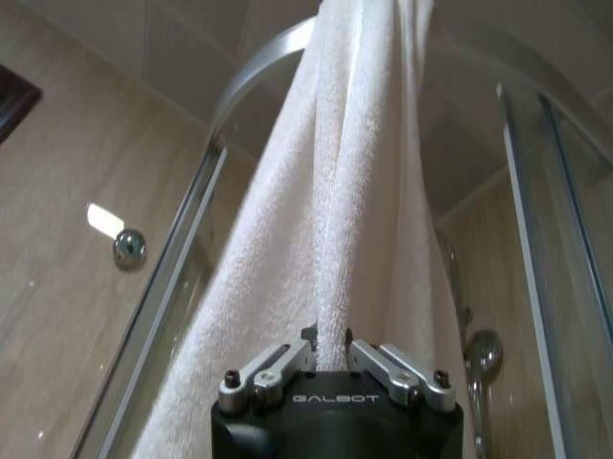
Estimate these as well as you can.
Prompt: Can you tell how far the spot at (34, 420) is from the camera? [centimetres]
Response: ~72.4 centimetres

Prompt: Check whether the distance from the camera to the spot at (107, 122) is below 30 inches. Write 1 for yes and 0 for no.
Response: 0

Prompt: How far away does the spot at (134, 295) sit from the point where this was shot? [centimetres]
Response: ~90.9 centimetres

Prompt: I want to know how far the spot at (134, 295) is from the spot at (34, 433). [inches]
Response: ~12.3 inches

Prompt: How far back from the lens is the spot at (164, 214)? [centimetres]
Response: ~102.6 centimetres

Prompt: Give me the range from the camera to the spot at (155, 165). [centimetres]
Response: ~107.0 centimetres

